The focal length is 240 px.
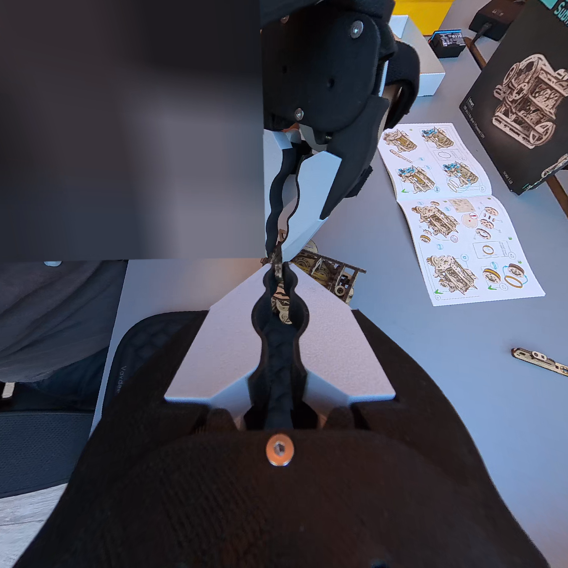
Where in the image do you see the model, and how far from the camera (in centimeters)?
[329,273], 21.1 centimeters

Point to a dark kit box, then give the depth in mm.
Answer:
(522,92), 314 mm

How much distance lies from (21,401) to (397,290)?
667 millimetres

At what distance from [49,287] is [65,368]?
214mm

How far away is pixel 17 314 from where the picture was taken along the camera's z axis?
216mm

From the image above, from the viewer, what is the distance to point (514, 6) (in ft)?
1.649

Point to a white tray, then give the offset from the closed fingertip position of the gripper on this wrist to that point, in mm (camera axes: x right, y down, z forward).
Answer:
(430, 70), offset (262, -365, 270)

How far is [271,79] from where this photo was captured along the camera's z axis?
13.7cm

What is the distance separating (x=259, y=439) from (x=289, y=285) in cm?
7.7

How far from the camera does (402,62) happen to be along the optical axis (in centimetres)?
12.7

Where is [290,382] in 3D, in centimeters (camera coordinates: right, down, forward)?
(0.6, 9.2, 22.1)

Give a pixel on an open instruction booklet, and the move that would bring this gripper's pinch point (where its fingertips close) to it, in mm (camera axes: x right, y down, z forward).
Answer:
[455, 215], offset (229, -78, 164)

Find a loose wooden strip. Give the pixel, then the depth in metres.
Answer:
(541, 361), 0.248 metres

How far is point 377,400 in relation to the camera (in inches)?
2.52

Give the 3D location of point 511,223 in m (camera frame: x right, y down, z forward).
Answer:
(0.302, -0.081, 0.317)

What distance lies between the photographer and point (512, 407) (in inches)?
9.36

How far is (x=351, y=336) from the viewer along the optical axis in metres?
0.083

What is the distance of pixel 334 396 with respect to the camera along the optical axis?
0.065 metres

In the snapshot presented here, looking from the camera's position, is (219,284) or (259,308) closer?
(259,308)

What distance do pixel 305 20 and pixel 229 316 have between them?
0.481ft

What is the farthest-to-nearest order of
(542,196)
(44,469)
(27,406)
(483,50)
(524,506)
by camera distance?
(483,50), (27,406), (542,196), (44,469), (524,506)

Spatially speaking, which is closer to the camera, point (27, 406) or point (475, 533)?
point (475, 533)
